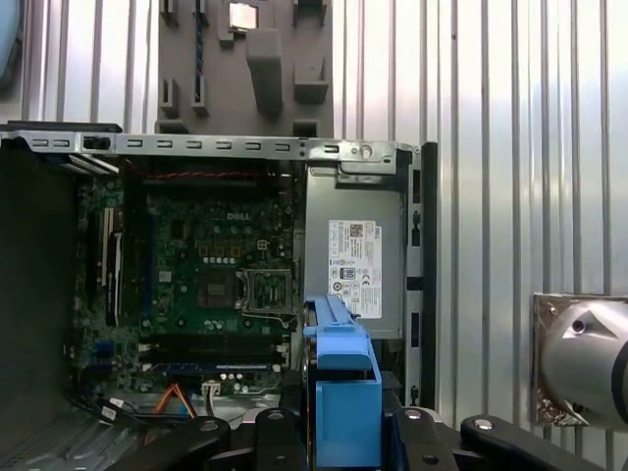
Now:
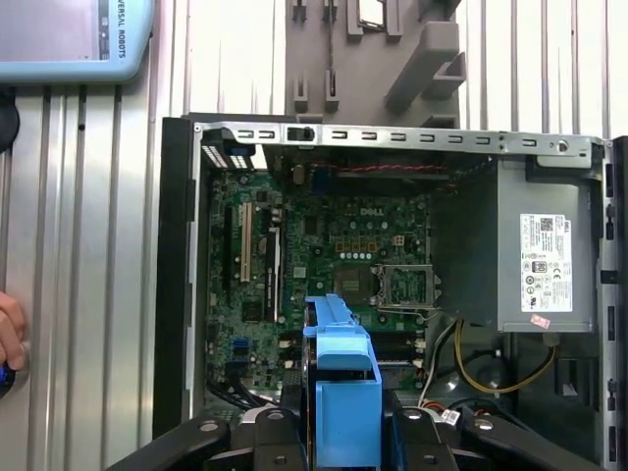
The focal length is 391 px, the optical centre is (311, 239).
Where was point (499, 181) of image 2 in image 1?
[309, 187]
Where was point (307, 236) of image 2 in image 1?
[173, 241]
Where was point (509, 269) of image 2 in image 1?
[316, 275]
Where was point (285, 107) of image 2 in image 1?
[157, 112]
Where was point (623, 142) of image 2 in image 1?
[429, 149]
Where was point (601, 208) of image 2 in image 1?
[407, 214]
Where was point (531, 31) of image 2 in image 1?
[410, 35]
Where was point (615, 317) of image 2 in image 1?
[419, 324]
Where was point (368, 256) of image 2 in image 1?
[231, 261]
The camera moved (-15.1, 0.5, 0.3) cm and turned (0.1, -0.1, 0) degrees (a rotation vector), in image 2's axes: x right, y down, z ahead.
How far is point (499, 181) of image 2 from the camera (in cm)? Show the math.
Match in image 1: (309, 187)
Lens distortion: small
Without the rotation = (309, 187) rotated by (-0.1, 0.1, 0) degrees = (310, 188)
Disparity in x = 310 - 499 = -189 px
Pixels from centre = 310 - 311 = -1 px
Depth = (focal length · move right - pixels from centre · move ahead) / disparity = (391 · (-15.1) - (-1) · 0.3) / (-189) = (-5904.1 - (-0.3)) / (-189) = -5903.8 / (-189) = 31.2 cm
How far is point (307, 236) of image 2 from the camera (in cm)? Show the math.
Match in image 1: (173, 241)
Lens distortion: small
Without the rotation = (173, 241) rotated by (-0.1, 0.1, 0) degrees = (174, 242)
Disparity in x = 174 - 307 = -133 px
Pixels from centre = 174 - 311 = -137 px
Depth = (focal length · move right - pixels from centre · move ahead) / disparity = (391 · (-15.1) - (-137) · 0.3) / (-133) = (-5904.1 - (-41.1)) / (-133) = -5863 / (-133) = 44.1 cm
